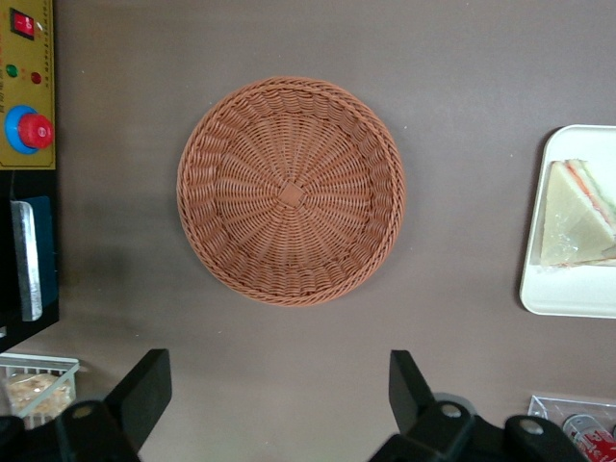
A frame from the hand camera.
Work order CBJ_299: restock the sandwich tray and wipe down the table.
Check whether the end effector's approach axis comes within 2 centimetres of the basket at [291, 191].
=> No.
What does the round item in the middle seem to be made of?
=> Woven wicker or rattan-like strands
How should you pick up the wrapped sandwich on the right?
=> Grip it gently so the soft bread isn't crushed.
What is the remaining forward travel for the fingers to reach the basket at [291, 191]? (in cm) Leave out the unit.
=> 36.8
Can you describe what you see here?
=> A round brown woven basket sits on a grey surface, with a wrapped sandwich on a white tray to the right, a yellow and black device with a red button to the left, and a white basket and a red can near the bottom corners.
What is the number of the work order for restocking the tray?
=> The work order number is CBJ_299.
